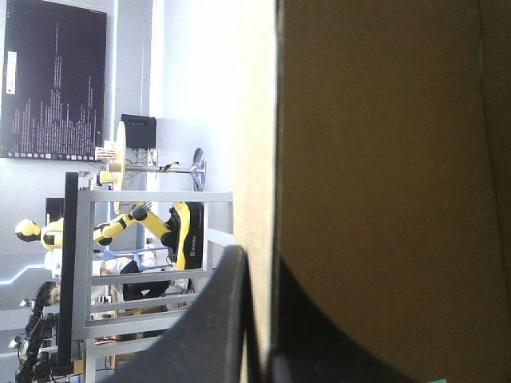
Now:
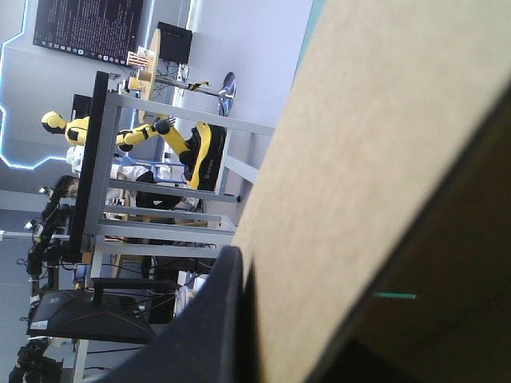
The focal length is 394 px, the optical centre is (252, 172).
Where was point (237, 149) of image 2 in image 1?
[217, 221]
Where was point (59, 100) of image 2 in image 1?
[31, 207]
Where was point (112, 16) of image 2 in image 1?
[76, 117]
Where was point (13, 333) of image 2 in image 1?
out of view
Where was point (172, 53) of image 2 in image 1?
[139, 140]
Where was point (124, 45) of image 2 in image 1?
[90, 142]
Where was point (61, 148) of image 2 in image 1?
[39, 254]
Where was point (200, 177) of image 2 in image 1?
[185, 256]
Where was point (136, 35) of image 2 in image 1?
[101, 130]
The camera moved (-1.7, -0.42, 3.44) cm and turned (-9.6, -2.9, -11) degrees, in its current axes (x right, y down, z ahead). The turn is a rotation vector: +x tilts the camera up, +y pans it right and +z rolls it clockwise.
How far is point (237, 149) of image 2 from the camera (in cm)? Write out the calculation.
Same point in image 1: (217, 221)
Lens distortion: small
Corrected for the turn = (217, 221) rotated by (9.6, 2.9, 11) degrees = (235, 149)
Shift in x = 235 - 237 = -2 px, too small to triangulate
Depth by eye ≈ 253.3 cm
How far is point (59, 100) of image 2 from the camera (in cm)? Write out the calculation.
Same point in image 1: (31, 207)
Lens distortion: small
Corrected for the turn = (31, 207) rotated by (9.6, 2.9, 11) degrees = (59, 101)
Shift in y = 101 - 100 = 1 px, too small to triangulate
Depth by eye ≈ 441.8 cm
